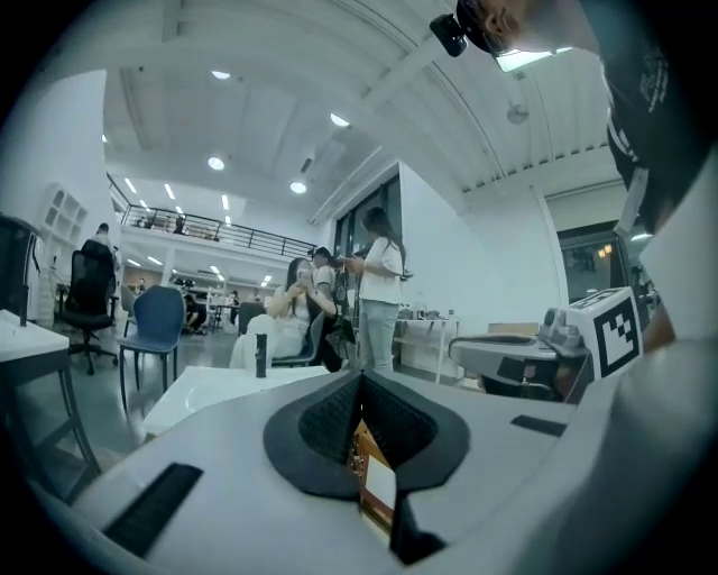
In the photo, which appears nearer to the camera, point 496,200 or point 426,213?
point 496,200

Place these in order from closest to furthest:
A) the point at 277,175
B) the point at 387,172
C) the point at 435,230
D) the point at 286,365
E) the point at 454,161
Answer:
the point at 286,365, the point at 454,161, the point at 435,230, the point at 387,172, the point at 277,175

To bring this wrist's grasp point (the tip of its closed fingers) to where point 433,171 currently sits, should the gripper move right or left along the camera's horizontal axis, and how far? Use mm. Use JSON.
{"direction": "right", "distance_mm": 814}

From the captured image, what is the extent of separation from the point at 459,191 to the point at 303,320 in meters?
2.584

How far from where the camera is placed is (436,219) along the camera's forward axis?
259.5 cm

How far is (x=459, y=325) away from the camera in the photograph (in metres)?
1.904

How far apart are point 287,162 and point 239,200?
7.807ft

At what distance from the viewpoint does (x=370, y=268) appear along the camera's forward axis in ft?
3.763

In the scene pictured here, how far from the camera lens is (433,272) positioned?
2.533m

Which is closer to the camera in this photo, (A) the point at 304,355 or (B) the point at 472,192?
(A) the point at 304,355

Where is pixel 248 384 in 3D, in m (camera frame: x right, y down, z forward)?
(-0.426, 0.372, 0.517)

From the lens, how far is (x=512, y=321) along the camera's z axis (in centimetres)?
157.7

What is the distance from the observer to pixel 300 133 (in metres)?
3.346

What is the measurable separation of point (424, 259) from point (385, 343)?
198.1 centimetres

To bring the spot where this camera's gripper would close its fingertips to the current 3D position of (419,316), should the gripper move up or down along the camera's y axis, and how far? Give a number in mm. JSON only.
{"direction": "down", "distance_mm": 310}

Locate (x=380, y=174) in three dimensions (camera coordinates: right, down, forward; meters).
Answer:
(0.505, -2.979, 4.065)

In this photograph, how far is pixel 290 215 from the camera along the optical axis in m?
6.210

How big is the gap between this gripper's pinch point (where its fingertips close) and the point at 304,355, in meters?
1.174

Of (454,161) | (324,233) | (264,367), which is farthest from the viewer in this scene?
(324,233)

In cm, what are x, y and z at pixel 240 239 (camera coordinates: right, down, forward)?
(-424.5, -161.6, 511.6)

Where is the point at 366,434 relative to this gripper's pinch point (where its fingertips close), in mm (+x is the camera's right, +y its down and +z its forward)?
(6, 416, 328)

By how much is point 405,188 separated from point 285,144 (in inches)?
138.81

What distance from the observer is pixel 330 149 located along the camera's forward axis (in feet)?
12.853

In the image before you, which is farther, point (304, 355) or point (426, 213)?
point (426, 213)

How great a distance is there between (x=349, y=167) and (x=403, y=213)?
9.197 ft

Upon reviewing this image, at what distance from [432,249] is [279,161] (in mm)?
5065

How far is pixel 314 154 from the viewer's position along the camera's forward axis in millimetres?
3765
